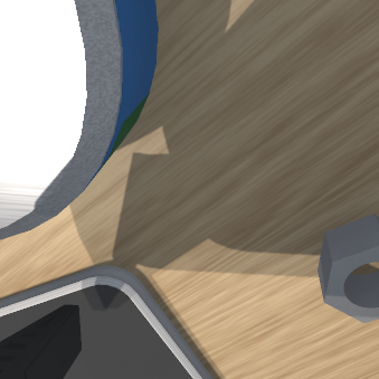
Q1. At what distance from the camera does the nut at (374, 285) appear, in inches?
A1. About 4.3 in.

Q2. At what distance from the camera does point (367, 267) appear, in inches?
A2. About 4.4 in.

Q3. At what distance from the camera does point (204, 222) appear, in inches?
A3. About 4.5 in.

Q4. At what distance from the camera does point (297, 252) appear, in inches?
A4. About 4.5 in.

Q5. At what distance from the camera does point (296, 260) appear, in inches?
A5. About 4.6 in.

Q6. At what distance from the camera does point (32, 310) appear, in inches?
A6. About 5.1 in.

